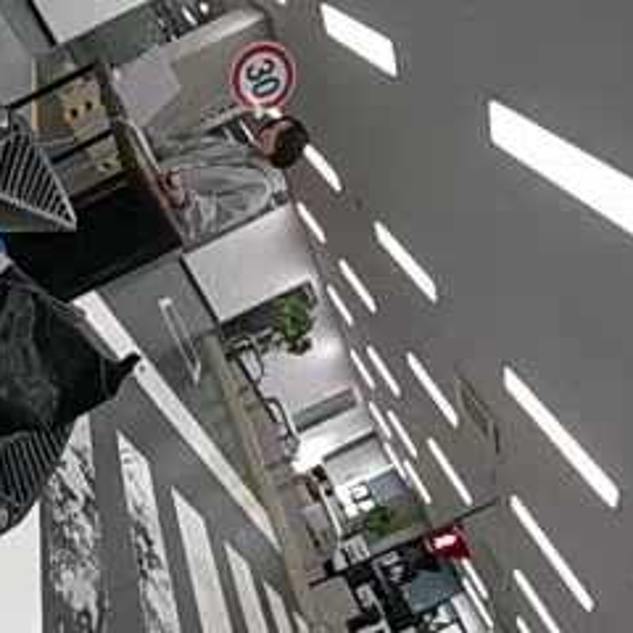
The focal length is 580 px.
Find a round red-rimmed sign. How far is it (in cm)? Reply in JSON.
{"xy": [262, 77], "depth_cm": 415.2}
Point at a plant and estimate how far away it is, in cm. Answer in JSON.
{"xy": [294, 323], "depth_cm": 911.2}
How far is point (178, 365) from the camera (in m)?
6.208
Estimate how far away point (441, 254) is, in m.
5.035
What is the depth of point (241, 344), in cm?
910.1
